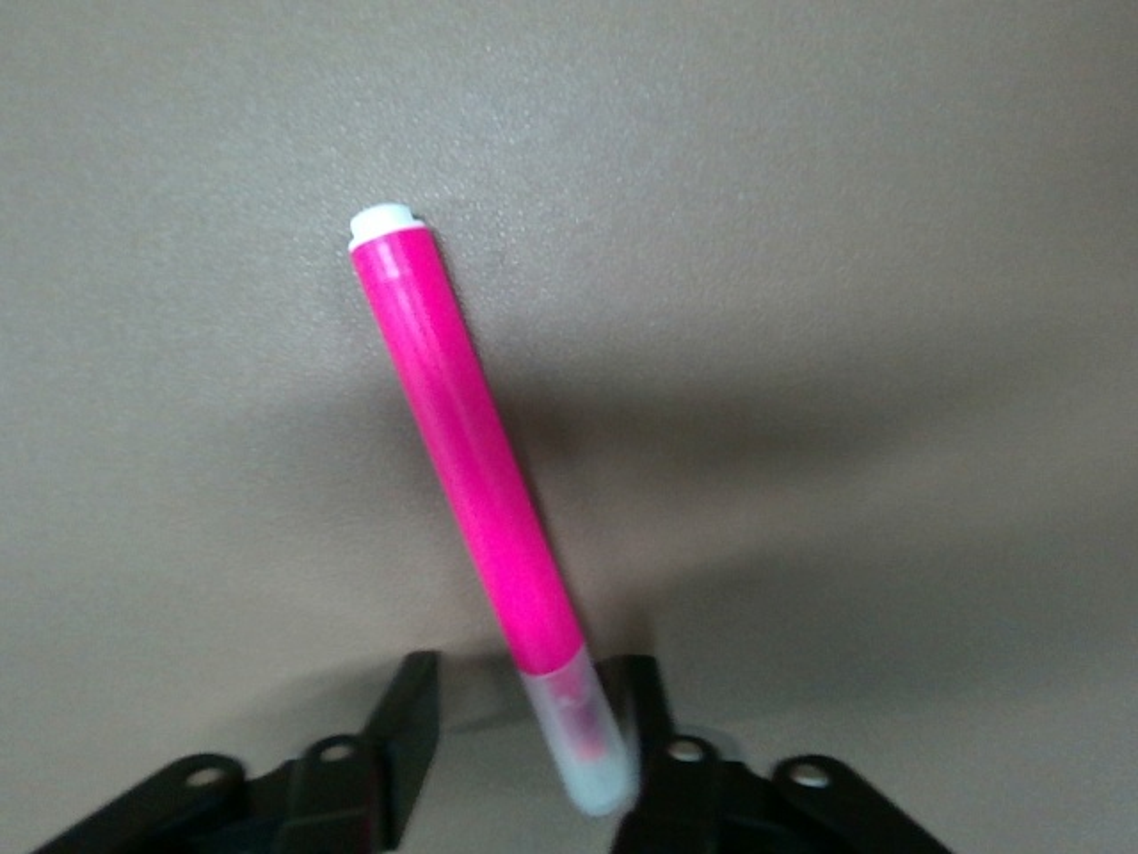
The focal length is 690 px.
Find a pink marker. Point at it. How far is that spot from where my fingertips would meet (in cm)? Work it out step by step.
Where the fingertips would meet: pixel (531, 695), depth ~ 16.4 cm
Pink marker: pixel (397, 258), depth ~ 12.3 cm
Ahead = object depth - fingertip depth = 12.3 - 16.4 = -4.1 cm
Right of the fingertips ~ -2.1 cm
Down from the fingertips ~ -9.4 cm
Distance = sqrt(ahead**2 + right**2 + down**2) = sqrt((-4.1)**2 + (-2.1)**2 + (-9.4)**2) = 10.5 cm
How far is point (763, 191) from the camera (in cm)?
13.5
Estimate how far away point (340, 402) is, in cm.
14.1
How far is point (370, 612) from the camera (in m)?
0.15
